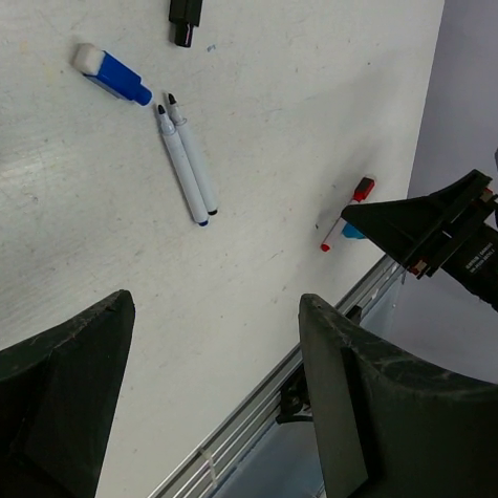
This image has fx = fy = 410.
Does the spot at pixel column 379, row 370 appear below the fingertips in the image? yes
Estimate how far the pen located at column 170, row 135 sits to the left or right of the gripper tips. left 0.029 m
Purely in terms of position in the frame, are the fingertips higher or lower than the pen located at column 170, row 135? lower
